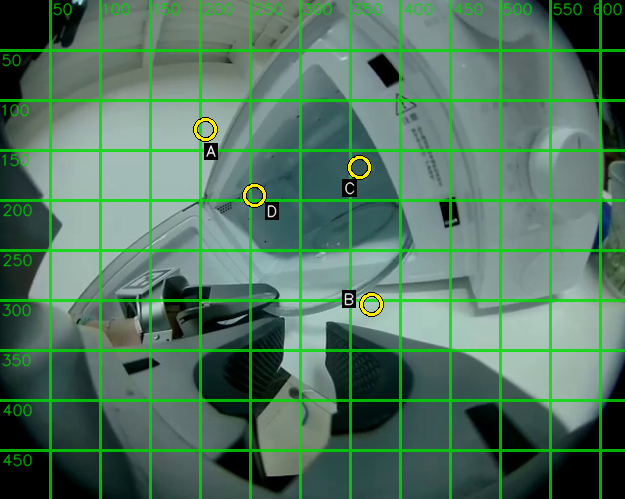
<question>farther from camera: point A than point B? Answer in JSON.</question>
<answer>{"result": true}</answer>
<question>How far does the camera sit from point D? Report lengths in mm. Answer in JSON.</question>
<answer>{"result_mm": 337}</answer>
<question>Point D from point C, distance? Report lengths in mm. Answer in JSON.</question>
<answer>{"result_mm": 261}</answer>
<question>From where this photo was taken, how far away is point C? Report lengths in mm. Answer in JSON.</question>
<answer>{"result_mm": 322}</answer>
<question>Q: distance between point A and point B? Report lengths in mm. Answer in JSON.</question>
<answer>{"result_mm": 1269}</answer>
